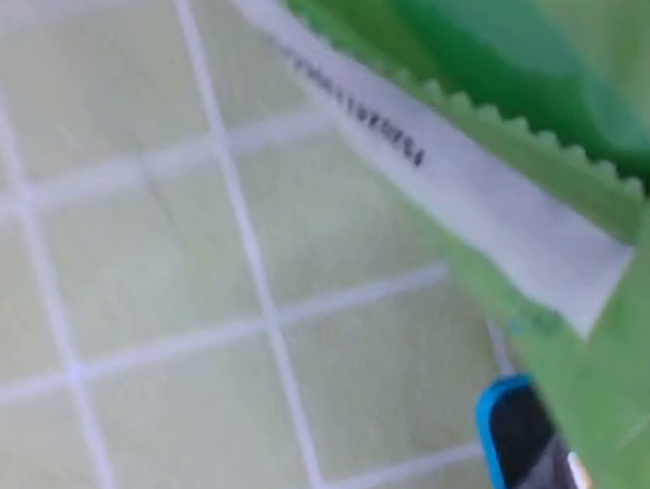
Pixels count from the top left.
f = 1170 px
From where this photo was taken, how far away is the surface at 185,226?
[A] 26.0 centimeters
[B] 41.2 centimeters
A
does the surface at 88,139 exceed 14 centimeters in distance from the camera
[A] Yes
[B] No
A
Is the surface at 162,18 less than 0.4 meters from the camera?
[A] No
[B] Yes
B
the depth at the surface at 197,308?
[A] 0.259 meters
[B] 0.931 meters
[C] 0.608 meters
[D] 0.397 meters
A
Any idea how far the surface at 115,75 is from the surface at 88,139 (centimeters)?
1.5 centimeters.
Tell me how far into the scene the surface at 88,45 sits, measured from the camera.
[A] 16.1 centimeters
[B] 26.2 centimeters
B
